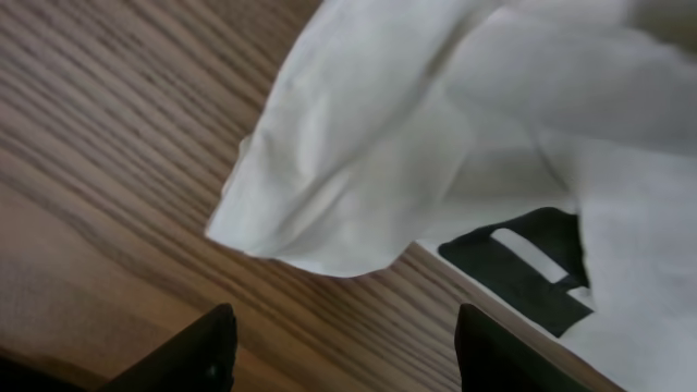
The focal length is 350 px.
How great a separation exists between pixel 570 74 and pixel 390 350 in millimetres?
149

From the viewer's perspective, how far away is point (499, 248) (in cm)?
14.9

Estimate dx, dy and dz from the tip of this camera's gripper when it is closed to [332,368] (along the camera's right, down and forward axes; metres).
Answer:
(-0.008, 0.061, 0.099)

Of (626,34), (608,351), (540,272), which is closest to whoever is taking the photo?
(626,34)

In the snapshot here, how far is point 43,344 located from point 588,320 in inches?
11.30

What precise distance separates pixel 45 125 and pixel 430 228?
15.4cm

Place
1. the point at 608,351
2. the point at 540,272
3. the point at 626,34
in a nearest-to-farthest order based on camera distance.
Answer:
1. the point at 626,34
2. the point at 540,272
3. the point at 608,351

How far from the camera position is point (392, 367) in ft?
0.631

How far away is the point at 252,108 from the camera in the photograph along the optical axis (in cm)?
12.8

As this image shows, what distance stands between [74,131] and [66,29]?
37mm

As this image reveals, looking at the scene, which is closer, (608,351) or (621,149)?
(621,149)

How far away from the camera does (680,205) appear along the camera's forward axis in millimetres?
138

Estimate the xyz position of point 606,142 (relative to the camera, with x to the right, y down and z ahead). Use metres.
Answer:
(0.094, -0.020, 0.128)

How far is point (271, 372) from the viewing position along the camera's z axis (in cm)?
19.8

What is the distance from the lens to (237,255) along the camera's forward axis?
160 mm

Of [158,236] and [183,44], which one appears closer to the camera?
[183,44]

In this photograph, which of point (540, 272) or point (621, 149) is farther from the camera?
point (540, 272)

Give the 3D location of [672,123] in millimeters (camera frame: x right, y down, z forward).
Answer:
(114, -26, 123)

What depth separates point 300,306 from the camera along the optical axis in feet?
0.567

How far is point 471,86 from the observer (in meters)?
0.118

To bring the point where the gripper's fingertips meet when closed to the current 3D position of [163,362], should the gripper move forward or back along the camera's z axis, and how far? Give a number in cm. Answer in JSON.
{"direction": "back", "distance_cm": 3.2}

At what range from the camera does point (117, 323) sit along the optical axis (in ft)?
0.603

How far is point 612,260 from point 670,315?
49 millimetres

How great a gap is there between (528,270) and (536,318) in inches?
1.28

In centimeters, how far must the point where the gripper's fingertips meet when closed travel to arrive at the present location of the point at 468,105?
8.2

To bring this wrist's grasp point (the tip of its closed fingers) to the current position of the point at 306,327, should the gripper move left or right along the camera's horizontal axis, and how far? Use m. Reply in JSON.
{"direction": "left", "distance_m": 0.021}

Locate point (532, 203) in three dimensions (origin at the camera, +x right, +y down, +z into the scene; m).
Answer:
(0.072, 0.002, 0.139)
